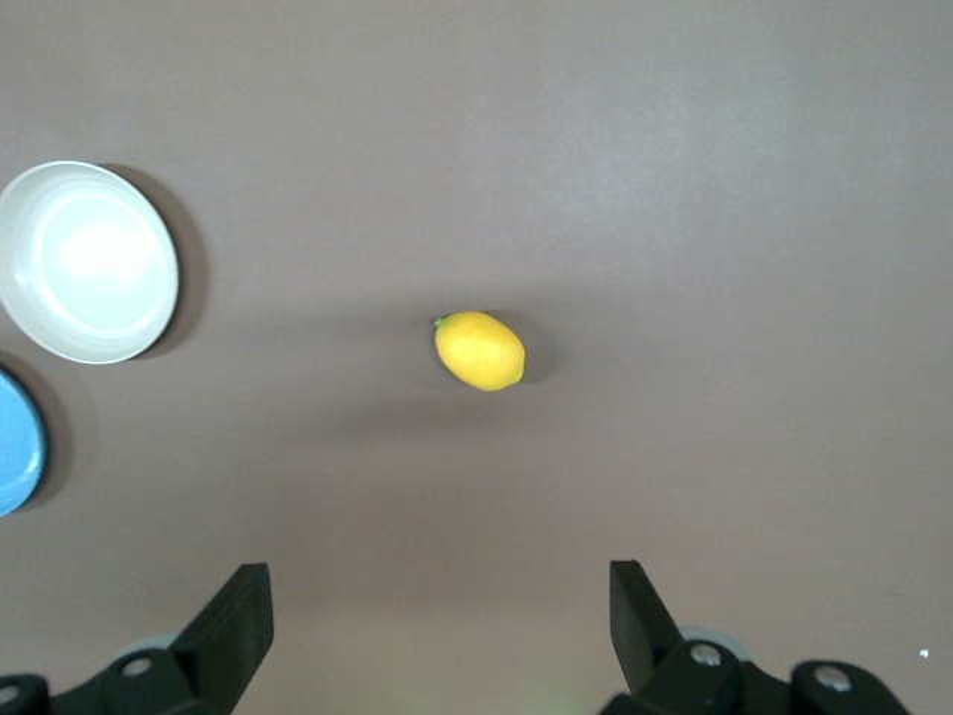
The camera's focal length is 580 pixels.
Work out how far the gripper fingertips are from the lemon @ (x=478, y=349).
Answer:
34.8cm
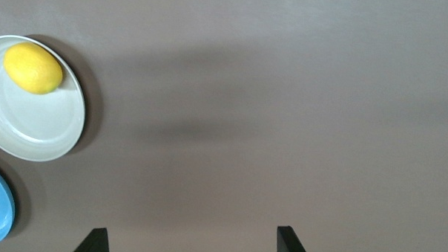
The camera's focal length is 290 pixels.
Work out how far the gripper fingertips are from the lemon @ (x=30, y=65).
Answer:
35.6cm
